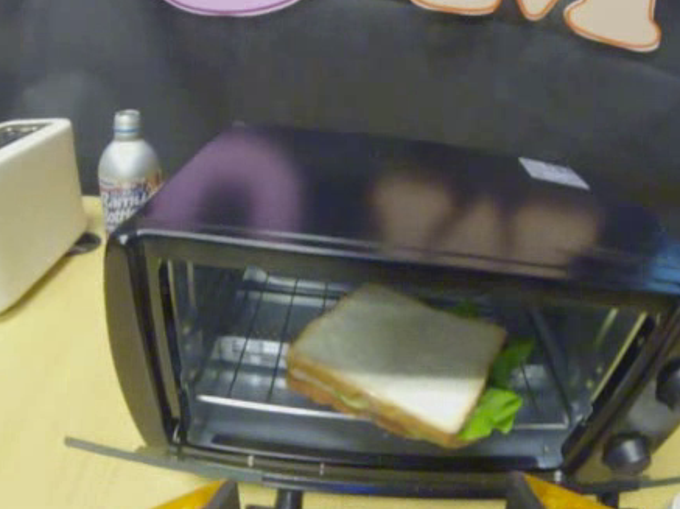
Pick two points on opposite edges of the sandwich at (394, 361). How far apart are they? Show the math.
Physical span ≈ 12.3 cm
Edges: (302, 332), (519, 401)
Span in pixels = √((519 - 302)² + (401 - 332)²) = 228 px
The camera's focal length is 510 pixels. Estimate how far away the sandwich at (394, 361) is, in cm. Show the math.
Distance = focal length · physical span / span in pixels = 510 · 12.3 / 228 = 27.5 cm
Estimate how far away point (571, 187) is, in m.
0.336
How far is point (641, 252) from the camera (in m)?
0.249
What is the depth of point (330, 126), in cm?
64.6
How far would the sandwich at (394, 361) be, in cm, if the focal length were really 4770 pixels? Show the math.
Distance = focal length · physical span / span in pixels = 4770 · 12.3 / 228 = 257.3 cm
